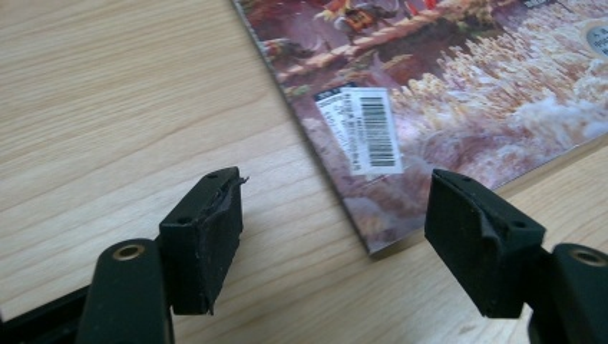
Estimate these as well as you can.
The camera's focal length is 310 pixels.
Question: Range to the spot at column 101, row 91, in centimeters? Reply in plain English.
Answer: The z-distance from the camera to the spot at column 101, row 91 is 12.8 cm.

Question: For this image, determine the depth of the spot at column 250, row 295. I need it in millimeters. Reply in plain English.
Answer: From the lens, the spot at column 250, row 295 is about 101 mm away.

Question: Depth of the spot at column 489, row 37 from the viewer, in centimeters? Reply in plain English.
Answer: Looking through the camera, the spot at column 489, row 37 is about 15.0 cm away.

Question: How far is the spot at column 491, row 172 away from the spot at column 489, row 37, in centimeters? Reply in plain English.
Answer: The vector from the spot at column 491, row 172 to the spot at column 489, row 37 has a length of 7.4 cm.

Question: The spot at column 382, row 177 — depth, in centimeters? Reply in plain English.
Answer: In camera coordinates, the spot at column 382, row 177 has a depth of 11.6 cm.

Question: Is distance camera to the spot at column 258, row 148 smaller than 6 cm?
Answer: no

